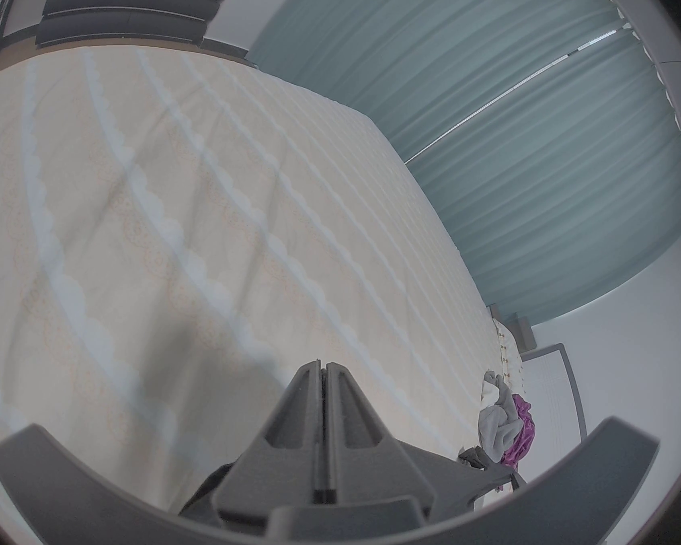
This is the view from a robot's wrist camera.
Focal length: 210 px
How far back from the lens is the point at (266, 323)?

14.9 cm

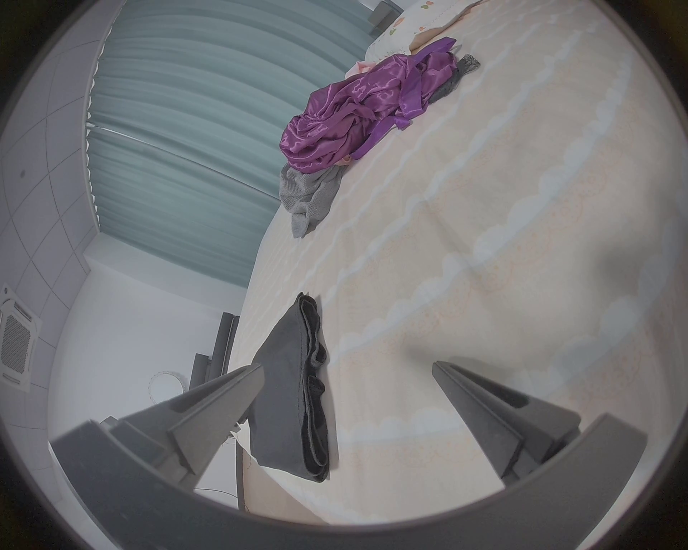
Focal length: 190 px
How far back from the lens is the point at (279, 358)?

23.8 cm

